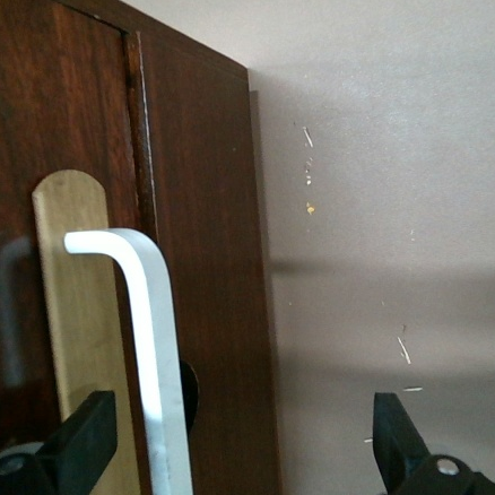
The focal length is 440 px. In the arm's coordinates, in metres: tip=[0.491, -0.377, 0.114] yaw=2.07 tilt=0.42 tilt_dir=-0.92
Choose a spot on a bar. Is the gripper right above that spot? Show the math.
Bar: pixel (159, 368)
Where the gripper would land: (336, 307)
Error right in the picture ≈ -0.014 m
Error up in the picture ≈ 0.025 m (measured in the arm's xy plane; from this camera angle, the point appears below the landing spot)
Picture right, in the arm's axes = (cos(yaw), sin(yaw)) = (cos(2.07), sin(2.07)) = (-0.479, 0.878)
Picture up, in the arm's axes = (-sin(yaw), cos(yaw)) = (-0.878, -0.479)
Move = error right · picture right + error up · picture up = -0.014 · (-0.479, 0.878) + 0.025 · (-0.878, -0.479) = (-0.015, -0.024) m
New position = tip + move = (0.491, -0.377) + (-0.015, -0.024) = (0.476, -0.401) m
Distance to move = √((-0.015)² + (-0.024)²) = 0.028 m
Lined up (within 0.02 m)? 0.028 ≥ 0.02, so no
